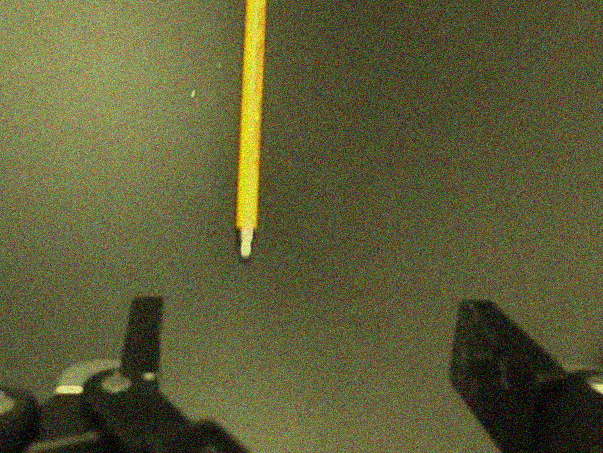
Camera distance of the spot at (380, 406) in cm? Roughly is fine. about 29 cm
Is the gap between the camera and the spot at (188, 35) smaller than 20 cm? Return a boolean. false
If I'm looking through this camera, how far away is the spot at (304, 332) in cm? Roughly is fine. about 28 cm
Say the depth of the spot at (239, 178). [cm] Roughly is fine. about 28 cm
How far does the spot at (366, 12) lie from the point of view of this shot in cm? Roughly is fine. about 30 cm
